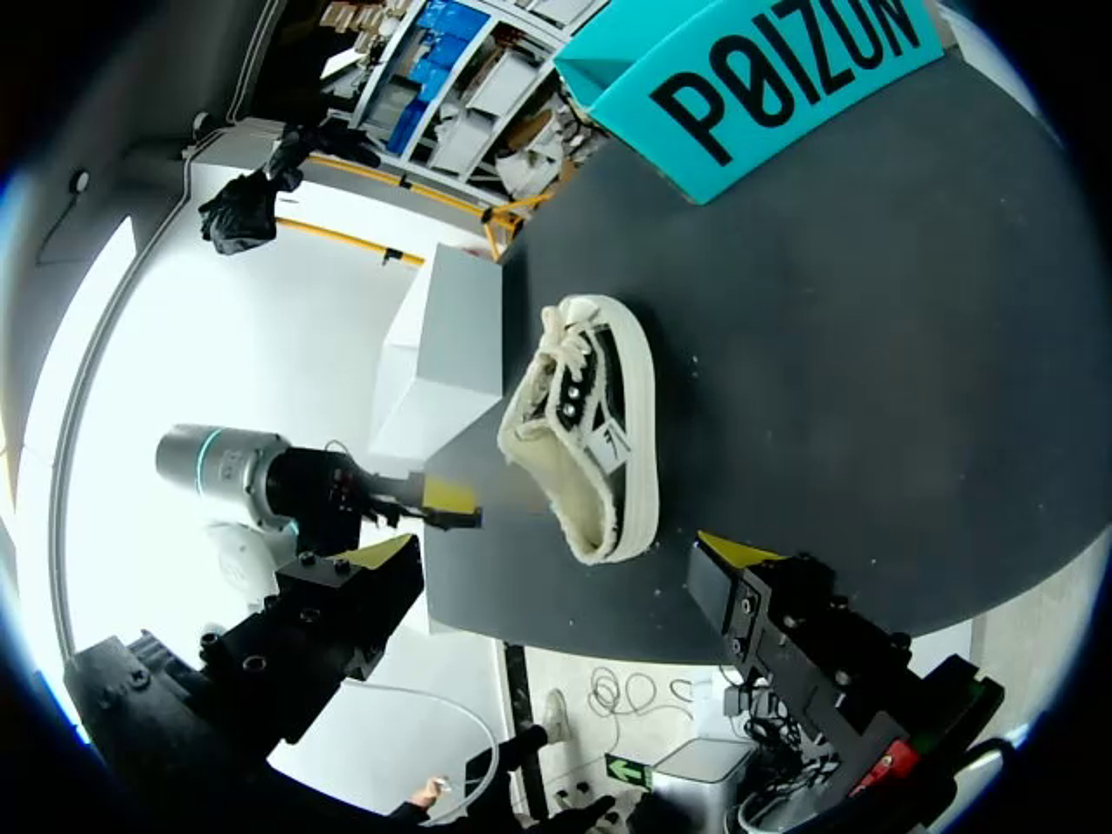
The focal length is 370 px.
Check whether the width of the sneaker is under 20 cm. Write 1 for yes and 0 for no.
1
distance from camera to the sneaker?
Maybe 28.5 cm.
